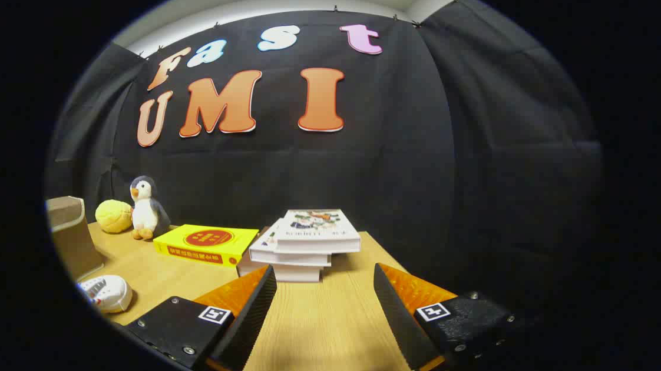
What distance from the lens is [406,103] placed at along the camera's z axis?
66.7cm

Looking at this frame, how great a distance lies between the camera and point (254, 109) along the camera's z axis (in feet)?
2.054

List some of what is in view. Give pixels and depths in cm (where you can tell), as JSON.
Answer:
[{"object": "yellow book", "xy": [205, 244], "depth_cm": 34.6}, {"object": "plush penguin", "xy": [145, 208]}, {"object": "brown box", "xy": [71, 234]}]

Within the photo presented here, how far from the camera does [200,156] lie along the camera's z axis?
62.4 centimetres

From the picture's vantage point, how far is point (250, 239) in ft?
1.345

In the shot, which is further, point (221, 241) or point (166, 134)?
point (166, 134)

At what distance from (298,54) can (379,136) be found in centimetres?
52.3

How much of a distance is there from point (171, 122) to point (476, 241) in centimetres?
137.8

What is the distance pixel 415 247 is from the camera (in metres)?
0.680

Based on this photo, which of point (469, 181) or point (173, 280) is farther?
point (469, 181)

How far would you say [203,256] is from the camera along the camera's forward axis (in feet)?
1.057

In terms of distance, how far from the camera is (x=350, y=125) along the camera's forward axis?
0.669m

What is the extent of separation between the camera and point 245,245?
0.369 m

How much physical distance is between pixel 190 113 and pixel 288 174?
1.759 ft

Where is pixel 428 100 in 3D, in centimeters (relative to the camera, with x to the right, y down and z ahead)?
(40.9, -40.8, 65.7)

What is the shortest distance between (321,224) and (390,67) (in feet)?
2.585

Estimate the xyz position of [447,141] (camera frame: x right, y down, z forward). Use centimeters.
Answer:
(47.5, -20.4, 66.6)

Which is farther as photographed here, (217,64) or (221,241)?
(217,64)
